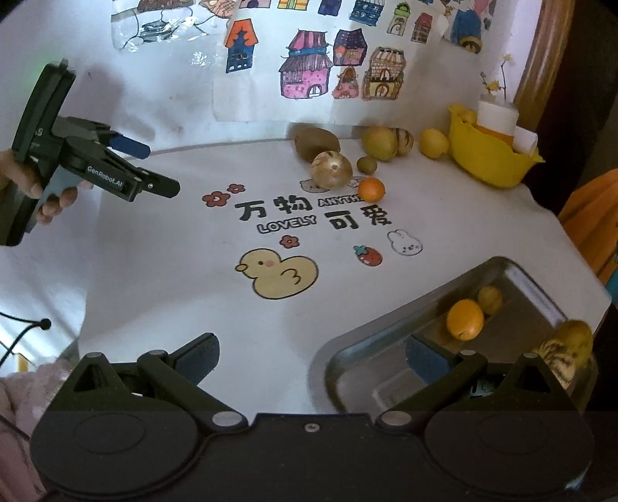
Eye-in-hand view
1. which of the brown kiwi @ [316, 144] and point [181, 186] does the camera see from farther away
It would be the brown kiwi @ [316, 144].
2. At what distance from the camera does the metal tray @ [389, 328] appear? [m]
Somewhere near 0.215m.
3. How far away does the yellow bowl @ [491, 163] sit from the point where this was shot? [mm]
Somewhere near 407mm.
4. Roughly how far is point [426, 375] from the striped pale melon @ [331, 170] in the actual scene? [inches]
Around 10.9in.
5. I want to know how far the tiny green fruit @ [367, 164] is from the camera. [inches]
The depth is 15.1in.
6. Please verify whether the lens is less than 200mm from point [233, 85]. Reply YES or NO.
NO
